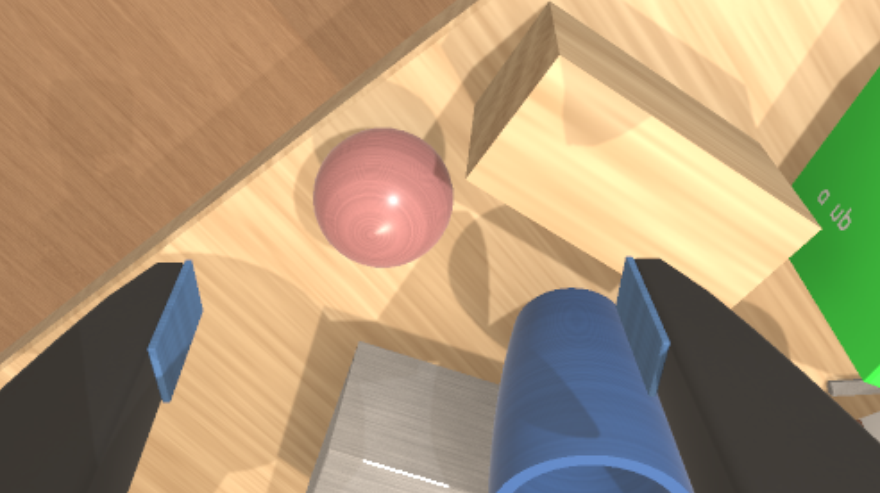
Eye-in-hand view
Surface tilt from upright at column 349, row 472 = 90°
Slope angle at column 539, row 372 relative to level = 85°
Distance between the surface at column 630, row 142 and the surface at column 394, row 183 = 0.064 meters
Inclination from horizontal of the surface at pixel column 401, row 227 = 24°
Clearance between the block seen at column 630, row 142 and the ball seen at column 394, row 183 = 0.013 meters
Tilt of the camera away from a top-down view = 34°
